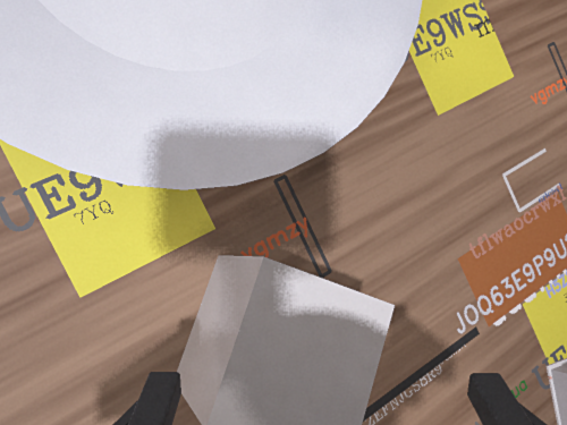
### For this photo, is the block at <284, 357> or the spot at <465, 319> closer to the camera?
The block at <284, 357>, it seems.

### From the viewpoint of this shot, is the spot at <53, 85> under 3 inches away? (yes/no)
No.

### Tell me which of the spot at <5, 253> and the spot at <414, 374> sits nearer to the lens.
The spot at <5, 253> is closest.

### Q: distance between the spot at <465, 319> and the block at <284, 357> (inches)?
Just about 4.8 inches.

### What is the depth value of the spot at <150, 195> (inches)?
It's 7.4 inches away.

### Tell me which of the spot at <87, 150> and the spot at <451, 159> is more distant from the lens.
That's the spot at <451, 159>.

